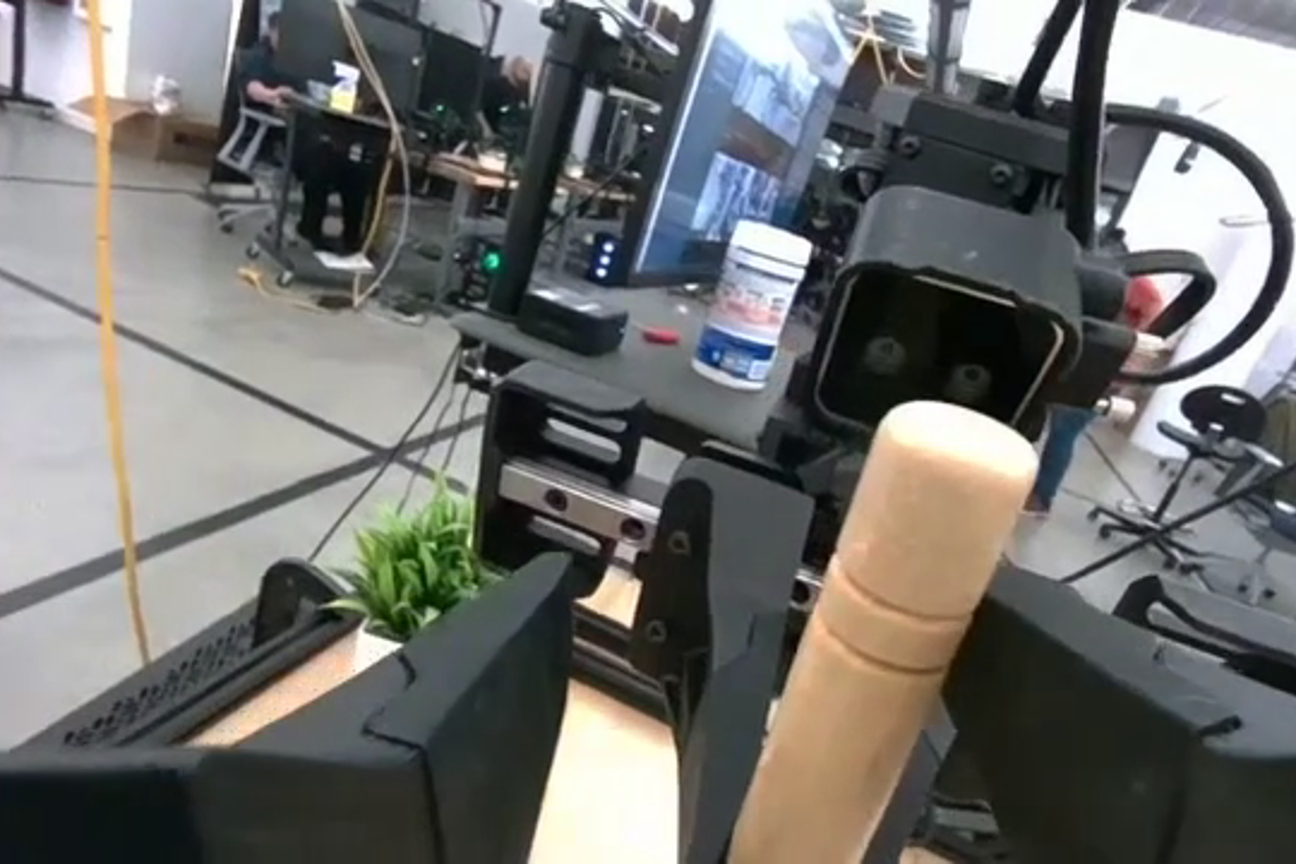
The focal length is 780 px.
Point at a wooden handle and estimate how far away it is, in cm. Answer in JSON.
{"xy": [946, 476], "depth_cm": 7.8}
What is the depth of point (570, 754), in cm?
54.5
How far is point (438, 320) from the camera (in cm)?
448.5
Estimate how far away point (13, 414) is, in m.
2.280
